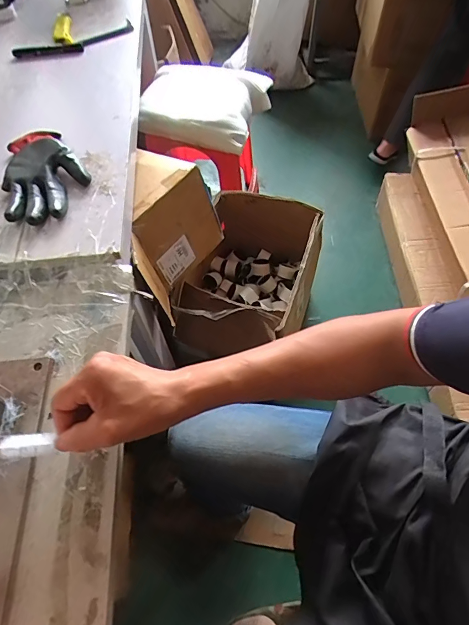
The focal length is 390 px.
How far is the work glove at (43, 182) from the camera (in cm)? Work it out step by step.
Edges: (41, 130), (41, 225)
Physical size ≈ 14.1 cm
Size in the image = 225 − 130 = 95 px
Depth = focal length × physical size / size in the image = 390 × 14.1 / 95 = 57.9 cm
